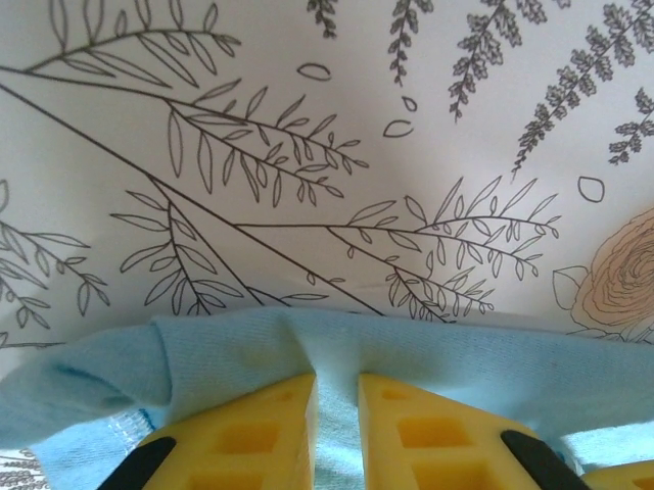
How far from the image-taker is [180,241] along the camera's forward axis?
0.226 feet

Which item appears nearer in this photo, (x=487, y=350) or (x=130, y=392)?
(x=130, y=392)

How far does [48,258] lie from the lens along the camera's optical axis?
2.58 inches

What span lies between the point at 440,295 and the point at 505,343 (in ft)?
0.073

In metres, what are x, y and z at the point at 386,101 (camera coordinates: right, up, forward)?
(0.009, 0.023, 0.064)

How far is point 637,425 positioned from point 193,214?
0.149 meters

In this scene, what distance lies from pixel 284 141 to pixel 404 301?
0.044 m

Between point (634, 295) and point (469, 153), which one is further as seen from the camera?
point (634, 295)

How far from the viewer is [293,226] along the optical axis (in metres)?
0.072

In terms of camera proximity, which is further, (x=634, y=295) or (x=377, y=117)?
(x=634, y=295)

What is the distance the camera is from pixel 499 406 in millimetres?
103

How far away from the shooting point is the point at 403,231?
0.254 feet

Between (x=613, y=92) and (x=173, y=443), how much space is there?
9.7cm

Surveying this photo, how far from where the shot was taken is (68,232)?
0.210 ft

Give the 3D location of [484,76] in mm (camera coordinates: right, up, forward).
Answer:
(25, 28, 65)

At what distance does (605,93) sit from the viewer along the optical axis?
0.071 metres

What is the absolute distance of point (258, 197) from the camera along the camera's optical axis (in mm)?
68

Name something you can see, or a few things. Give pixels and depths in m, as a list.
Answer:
- blue cloth [460, 357]: 0.091 m
